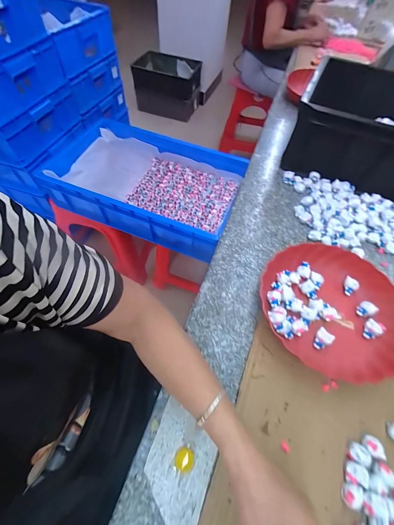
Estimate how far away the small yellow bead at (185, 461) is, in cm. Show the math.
Opposite edges: (184, 446), (184, 473)
Real size ≈ 3.6 cm
Size in pixels = 473 − 446 = 27 px
Focal length ≈ 230 px
Distance from the camera = focal length × real size ÷ size in pixels = 230 × 3.6 ÷ 27 = 30.7 cm
